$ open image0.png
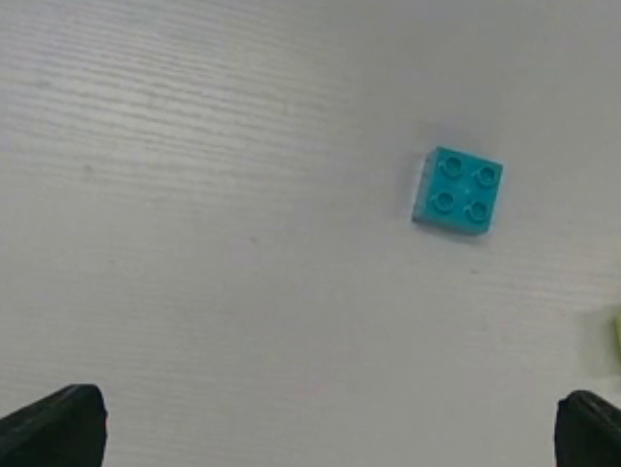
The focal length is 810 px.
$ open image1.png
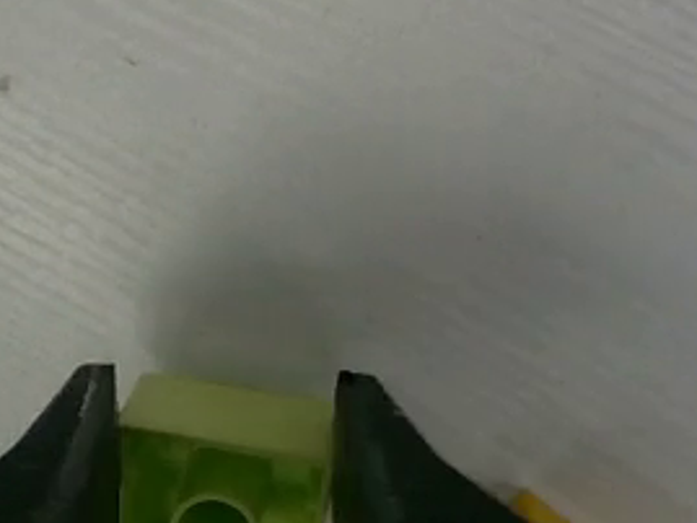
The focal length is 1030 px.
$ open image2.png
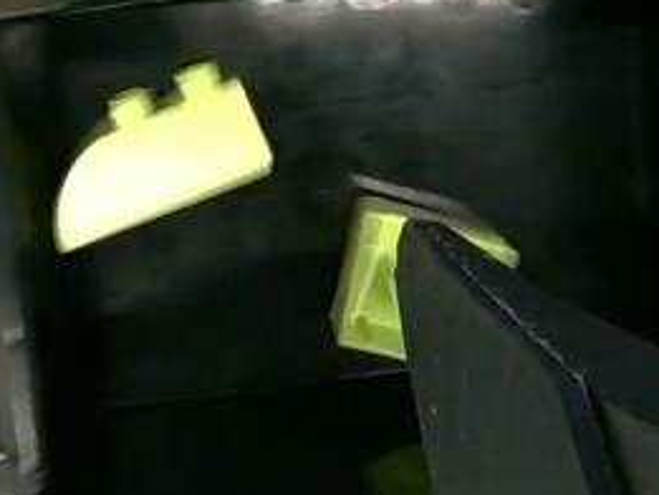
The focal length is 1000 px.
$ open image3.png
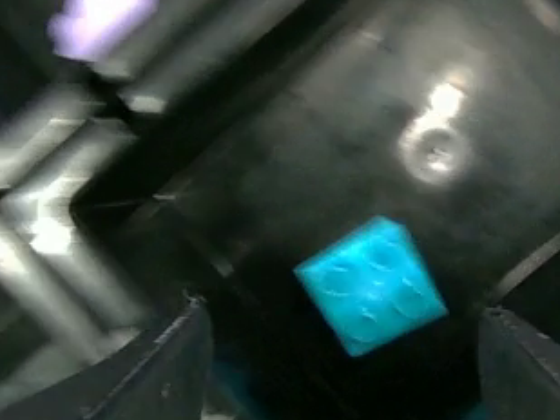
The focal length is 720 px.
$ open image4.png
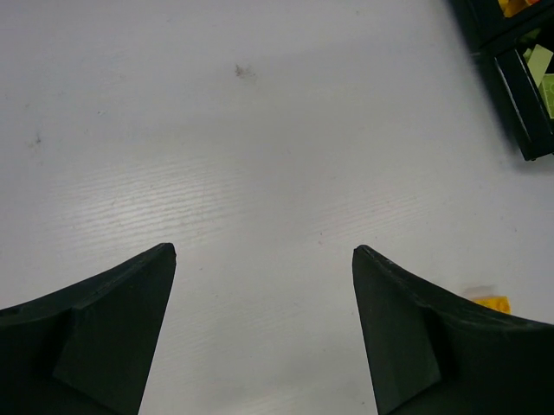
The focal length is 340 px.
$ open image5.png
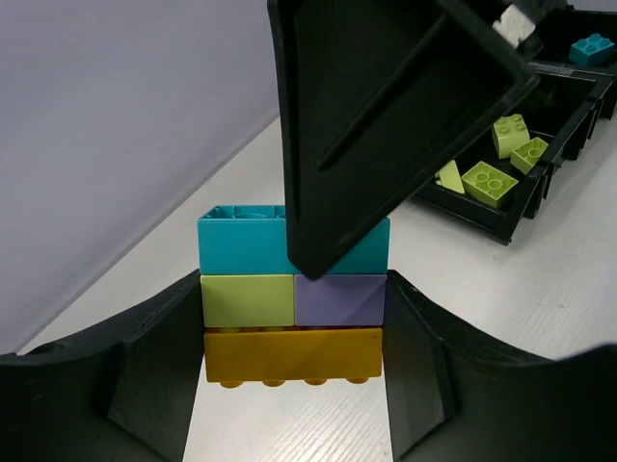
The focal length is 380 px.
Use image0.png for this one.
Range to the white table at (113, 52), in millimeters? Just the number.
361
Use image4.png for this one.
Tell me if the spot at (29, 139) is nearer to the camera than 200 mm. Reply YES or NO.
NO.
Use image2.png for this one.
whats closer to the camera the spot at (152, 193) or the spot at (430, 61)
spot at (152, 193)
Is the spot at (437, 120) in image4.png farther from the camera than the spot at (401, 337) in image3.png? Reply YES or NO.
YES.
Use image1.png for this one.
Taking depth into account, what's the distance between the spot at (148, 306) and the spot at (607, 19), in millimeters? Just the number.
79
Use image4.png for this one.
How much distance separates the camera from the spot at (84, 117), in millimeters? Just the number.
298
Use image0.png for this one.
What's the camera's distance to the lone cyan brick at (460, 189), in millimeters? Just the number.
355
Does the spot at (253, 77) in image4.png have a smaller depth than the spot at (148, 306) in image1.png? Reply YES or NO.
NO.
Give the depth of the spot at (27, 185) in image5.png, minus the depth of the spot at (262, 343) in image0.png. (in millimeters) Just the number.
109
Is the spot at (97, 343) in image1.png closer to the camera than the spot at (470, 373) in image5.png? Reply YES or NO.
NO.
